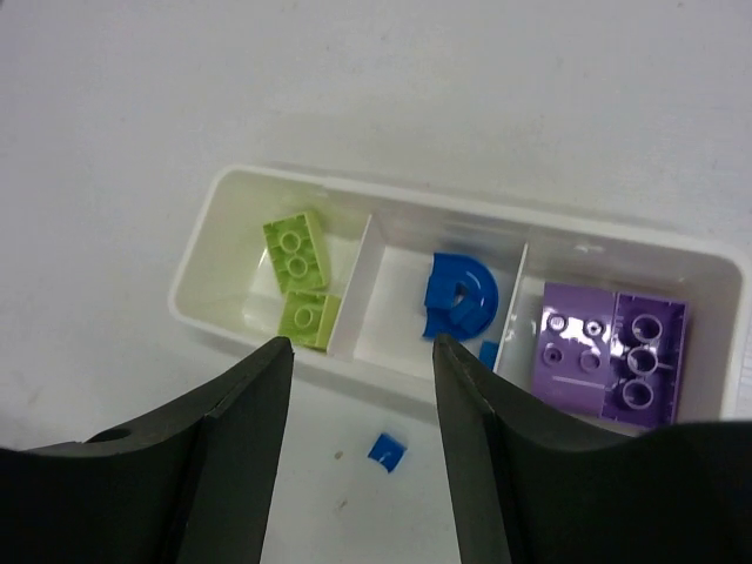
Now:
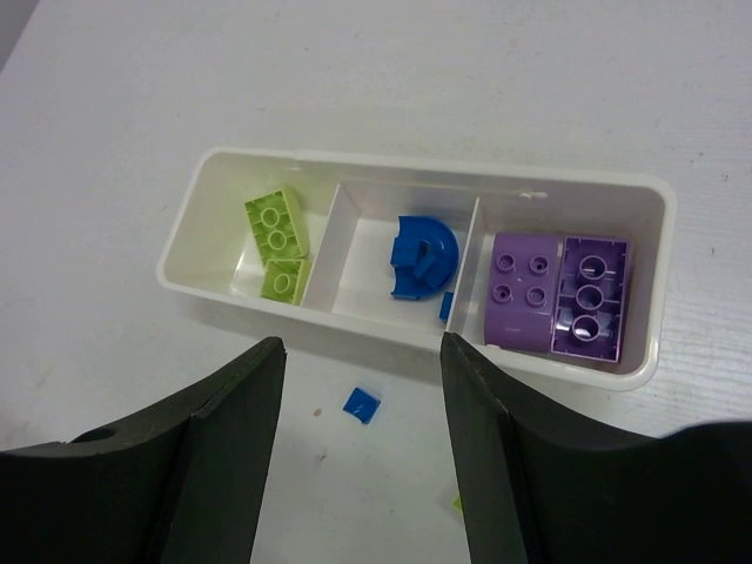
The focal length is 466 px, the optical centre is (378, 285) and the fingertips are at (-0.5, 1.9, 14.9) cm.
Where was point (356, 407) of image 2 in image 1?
[382, 454]
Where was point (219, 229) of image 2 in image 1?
[233, 251]
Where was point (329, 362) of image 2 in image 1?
[352, 402]
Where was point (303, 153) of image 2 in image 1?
[333, 181]
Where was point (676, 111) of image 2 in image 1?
[736, 151]
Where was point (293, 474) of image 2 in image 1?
[311, 519]
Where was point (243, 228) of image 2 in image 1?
[258, 248]
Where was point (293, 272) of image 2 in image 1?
[315, 304]
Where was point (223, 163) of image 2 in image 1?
[241, 182]
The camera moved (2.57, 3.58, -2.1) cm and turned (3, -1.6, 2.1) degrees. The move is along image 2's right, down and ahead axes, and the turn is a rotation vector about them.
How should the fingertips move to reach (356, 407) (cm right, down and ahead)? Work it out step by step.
Match in image 1: (382, 454)
Lens distortion: small
Without the rotation = (382, 454) rotated by (-3, 1.6, -2.1) degrees = (402, 482)
Parallax in y = 482 - 407 = 75 px
Pixels from centre = 482 - 285 = 197 px
Depth = (focal length * move down - pixels from centre * move ahead) / parallax = (466 * 3.58 - 197 * (-2.1)) / 75 = (1668.28 - (-413.7)) / 75 = 2081.98 / 75 = 27.8 cm
Right of the camera = (x - centre x) * depth / focal length = (356 - 378) * 27.8 / 466 = -1.3 cm
Down from the camera = (y - centre y) * depth / focal length = (407 - 285) * 27.8 / 466 = 7.3 cm
Offset = (right, down, depth) - fingertips = (-1.3, 7.3, 27.8) - (-0.5, 1.9, 14.9) = (-0.8, 5.4, 12.9) cm
Would closing now pinch that exact spot? no
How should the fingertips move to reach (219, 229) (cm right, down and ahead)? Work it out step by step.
Match in image 1: (233, 251)
Lens distortion: small
Without the rotation = (233, 251) rotated by (-3, 1.6, -2.1) degrees = (247, 281)
Parallax in y = 281 - 229 = 52 px
Pixels from centre = 281 - 285 = -4 px
Depth = (focal length * move down - pixels from centre * move ahead) / parallax = (466 * 3.58 - (-4) * (-2.1)) / 52 = (1668.28 - 8.4) / 52 = 1659.88 / 52 = 31.9 cm
Right of the camera = (x - centre x) * depth / focal length = (219 - 378) * 31.9 / 466 = -10.9 cm
Down from the camera = (y - centre y) * depth / focal length = (229 - 285) * 31.9 / 466 = -3.8 cm
Offset = (right, down, depth) - fingertips = (-10.9, -3.8, 31.9) - (-0.5, 1.9, 14.9) = (-10.4, -5.7, 17.0) cm
Would closing now pinch that exact spot? no
